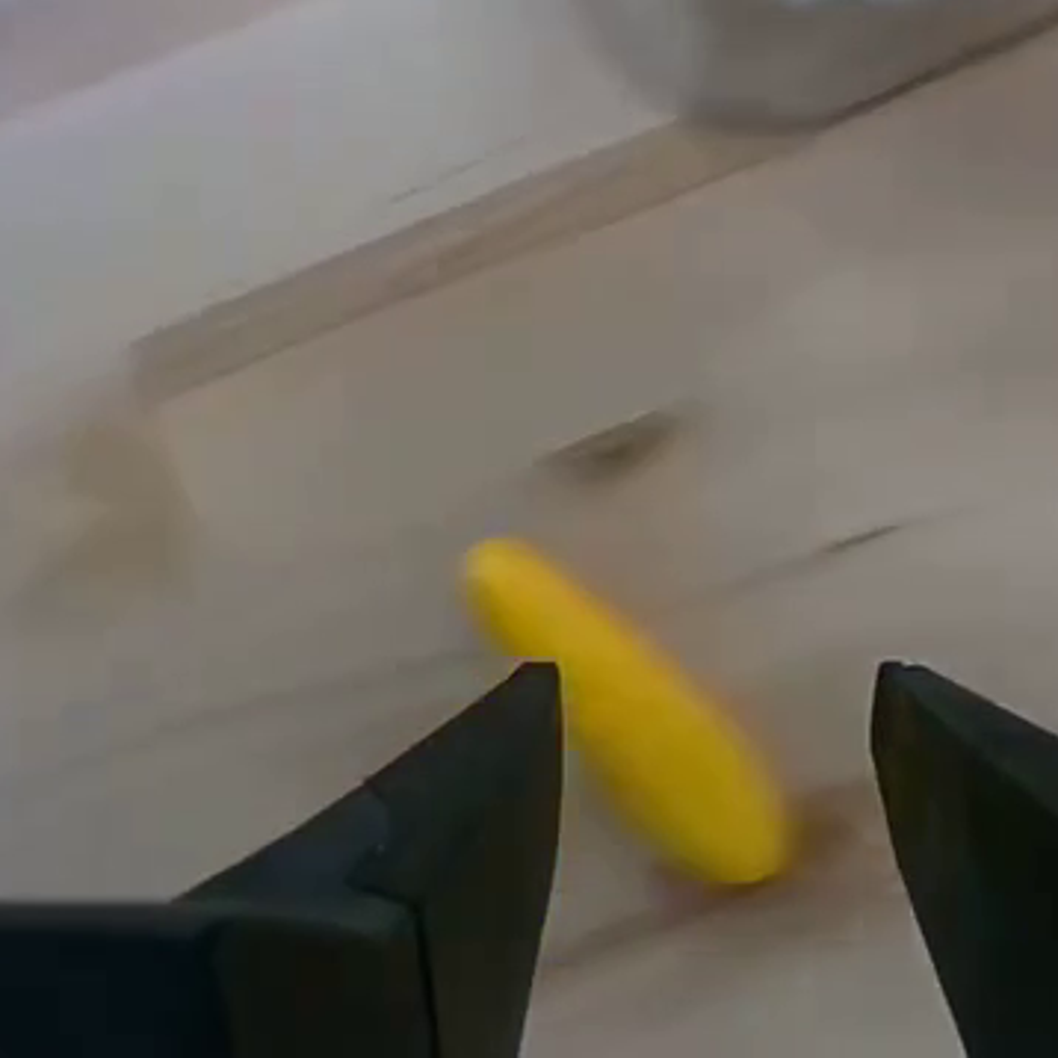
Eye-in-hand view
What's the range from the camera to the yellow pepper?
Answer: 5.6 in
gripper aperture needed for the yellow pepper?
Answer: 0.8 in
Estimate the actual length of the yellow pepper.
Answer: 2.6 in
